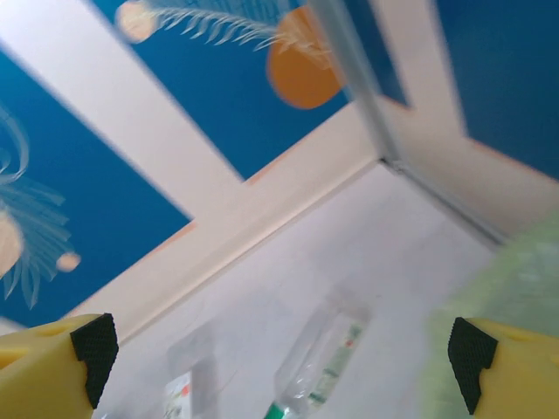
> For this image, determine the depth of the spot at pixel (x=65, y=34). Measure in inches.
~18.0 inches.
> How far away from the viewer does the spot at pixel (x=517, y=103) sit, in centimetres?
~31.1 centimetres.
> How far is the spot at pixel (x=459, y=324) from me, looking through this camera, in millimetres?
~90 millimetres.
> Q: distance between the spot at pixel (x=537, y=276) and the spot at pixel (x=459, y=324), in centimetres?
~9.2 centimetres.
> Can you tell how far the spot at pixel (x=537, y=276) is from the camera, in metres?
~0.151 metres.
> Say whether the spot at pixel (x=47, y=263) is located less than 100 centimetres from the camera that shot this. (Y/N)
Y.
